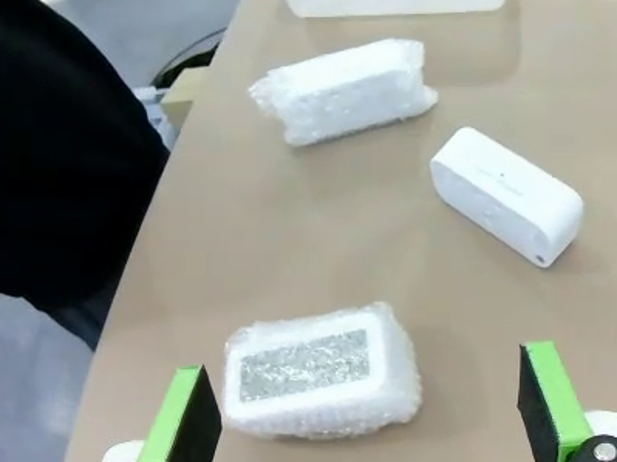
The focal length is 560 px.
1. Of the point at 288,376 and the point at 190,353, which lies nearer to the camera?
the point at 288,376
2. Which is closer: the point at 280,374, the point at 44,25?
the point at 280,374
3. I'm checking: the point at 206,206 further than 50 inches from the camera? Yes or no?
no
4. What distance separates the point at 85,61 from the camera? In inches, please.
26.5 inches
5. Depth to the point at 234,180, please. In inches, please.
24.5 inches
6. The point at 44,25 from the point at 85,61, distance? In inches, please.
3.4 inches
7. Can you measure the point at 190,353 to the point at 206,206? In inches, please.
6.7 inches
